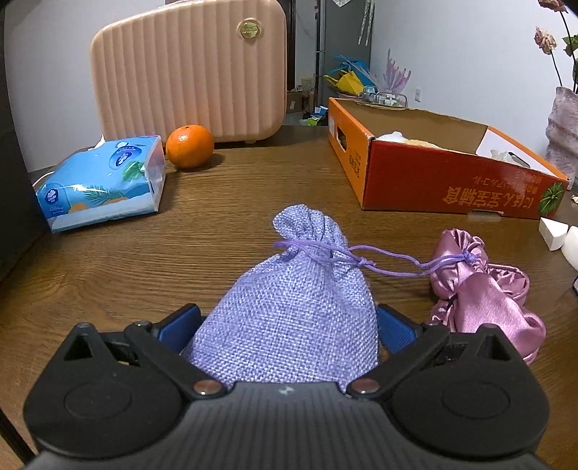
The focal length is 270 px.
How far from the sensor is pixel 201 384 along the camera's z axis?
0.199 ft

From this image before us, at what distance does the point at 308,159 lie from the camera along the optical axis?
348mm

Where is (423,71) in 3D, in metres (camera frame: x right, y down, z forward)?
(0.903, -1.135, 1.368)

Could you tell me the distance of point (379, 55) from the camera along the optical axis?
6.703 feet

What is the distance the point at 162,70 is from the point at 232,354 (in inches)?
14.93

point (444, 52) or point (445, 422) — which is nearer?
point (445, 422)

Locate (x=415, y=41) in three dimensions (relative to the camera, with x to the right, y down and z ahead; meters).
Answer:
(0.909, -1.428, 1.371)

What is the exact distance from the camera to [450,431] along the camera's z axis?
3.7cm

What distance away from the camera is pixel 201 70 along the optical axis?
0.305 metres

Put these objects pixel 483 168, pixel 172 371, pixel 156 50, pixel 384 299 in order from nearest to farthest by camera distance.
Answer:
pixel 172 371 → pixel 384 299 → pixel 483 168 → pixel 156 50

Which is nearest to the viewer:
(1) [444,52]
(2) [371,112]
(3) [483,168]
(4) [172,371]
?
(4) [172,371]

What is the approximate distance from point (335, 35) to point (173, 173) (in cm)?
284.7

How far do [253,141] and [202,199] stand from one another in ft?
0.564

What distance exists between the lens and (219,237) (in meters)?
0.219

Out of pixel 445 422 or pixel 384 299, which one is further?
pixel 384 299

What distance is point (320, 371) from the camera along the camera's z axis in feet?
0.325

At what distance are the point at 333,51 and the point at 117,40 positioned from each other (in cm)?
276.1

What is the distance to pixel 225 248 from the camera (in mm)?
208

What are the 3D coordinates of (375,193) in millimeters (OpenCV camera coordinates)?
(81, -45, 238)

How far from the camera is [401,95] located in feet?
5.573

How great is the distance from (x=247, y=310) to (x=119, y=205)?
189 mm

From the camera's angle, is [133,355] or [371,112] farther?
[371,112]

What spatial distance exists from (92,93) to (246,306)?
10.364ft
